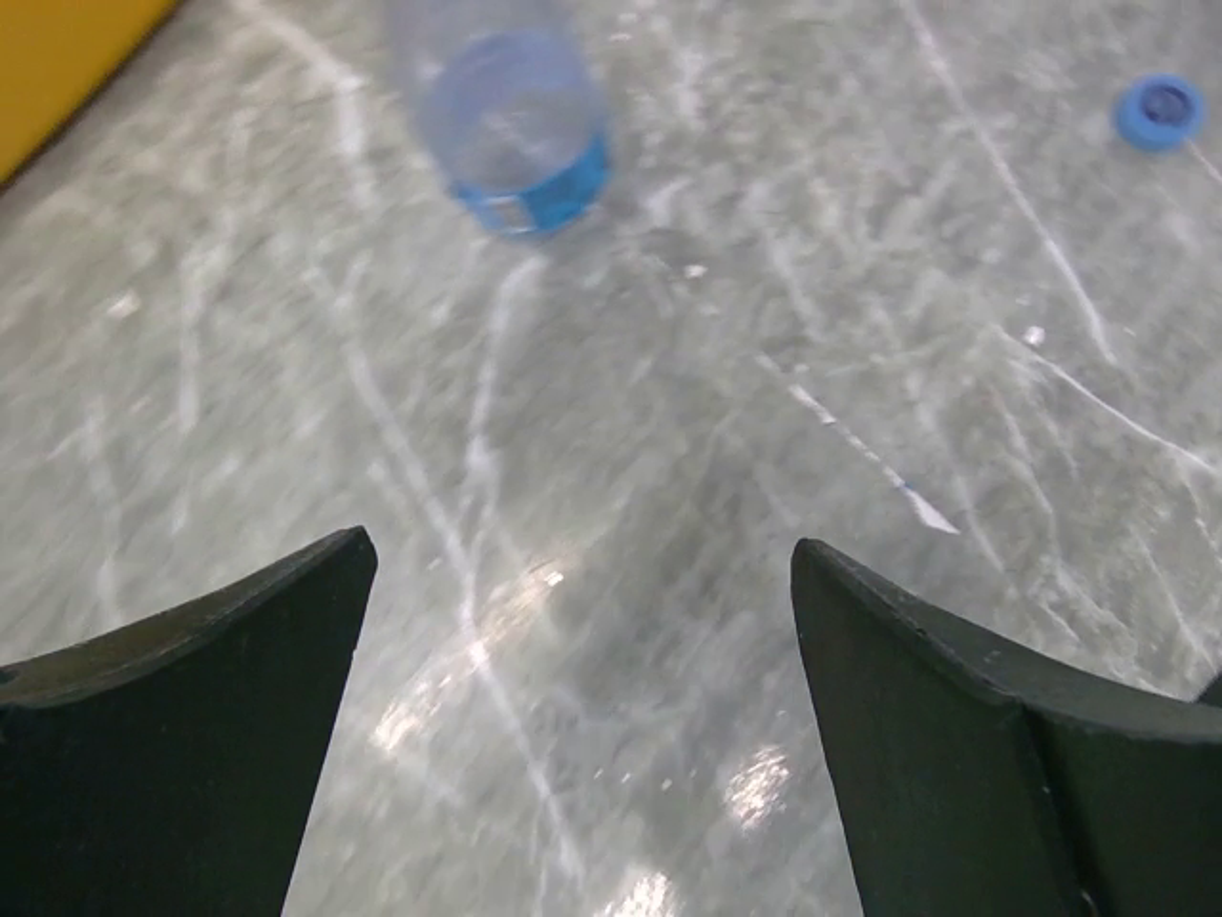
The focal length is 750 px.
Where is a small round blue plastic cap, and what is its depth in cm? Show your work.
Pixel: (1159, 109)
Edges: (1142, 79), (1176, 145)
Size in the image = √((1176 - 1142)² + (145 - 79)²) = 74 px
Real size ≈ 3.2 cm
Distance = focal length × real size / size in the image = 750 × 3.2 / 74 = 32.4 cm
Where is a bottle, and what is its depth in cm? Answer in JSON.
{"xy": [499, 90], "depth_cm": 23.7}
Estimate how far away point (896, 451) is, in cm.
30.2
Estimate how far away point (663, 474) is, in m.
0.307
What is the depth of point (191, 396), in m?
0.328
